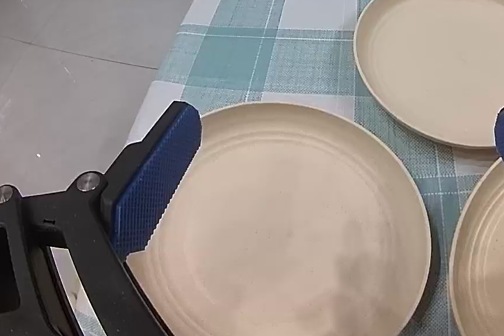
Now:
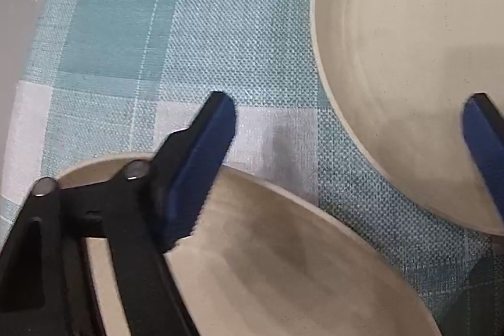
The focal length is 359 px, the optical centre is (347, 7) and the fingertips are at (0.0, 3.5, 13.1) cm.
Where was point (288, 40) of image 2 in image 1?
[340, 65]
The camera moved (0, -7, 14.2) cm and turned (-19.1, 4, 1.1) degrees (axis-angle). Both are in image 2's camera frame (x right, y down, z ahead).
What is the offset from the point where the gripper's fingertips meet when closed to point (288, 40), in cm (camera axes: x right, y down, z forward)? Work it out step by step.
Match in image 1: (340, 65)
Lens distortion: small
With the camera's turn undone = (340, 65) rotated by (19.1, -4, -1.1) degrees = (315, -55)
Parallax in y = -55 - 40 = -95 px
Pixels from centre = -55 - 7 = -62 px
Depth = (focal length * move down - pixels from centre * move ahead) / parallax = (359 * (-7) - (-62) * 14.2) / (-95) = (-2513 - (-880.4)) / (-95) = -1632.6 / (-95) = 17.2 cm
Right of the camera = (x - centre x) * depth / focal length = (288 - 347) * 17.2 / 359 = -2.8 cm
Down from the camera = (y - centre y) * depth / focal length = (40 - 7) * 17.2 / 359 = 1.6 cm
Offset = (right, down, depth) - fingertips = (-2.8, 1.6, 17.2) - (0.0, 3.5, 13.1) = (-2.8, -1.9, 4.1) cm
Between the fingers? no
